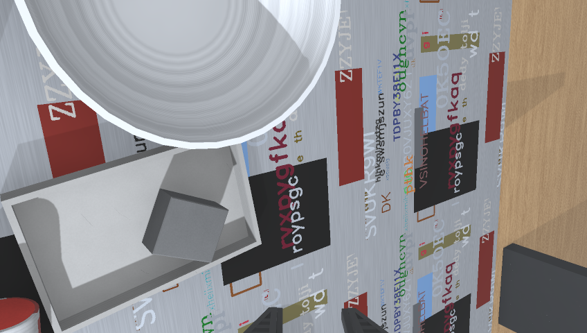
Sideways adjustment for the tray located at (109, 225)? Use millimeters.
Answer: Should be 102 millimetres left.
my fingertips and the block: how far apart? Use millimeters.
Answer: 110 millimetres, roughly.
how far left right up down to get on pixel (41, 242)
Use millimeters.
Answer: 129 millimetres left and 1 millimetre up, then it's aligned.
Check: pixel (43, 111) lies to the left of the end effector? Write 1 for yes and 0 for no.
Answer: 1
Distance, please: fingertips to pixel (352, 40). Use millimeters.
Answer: Close to 212 millimetres.
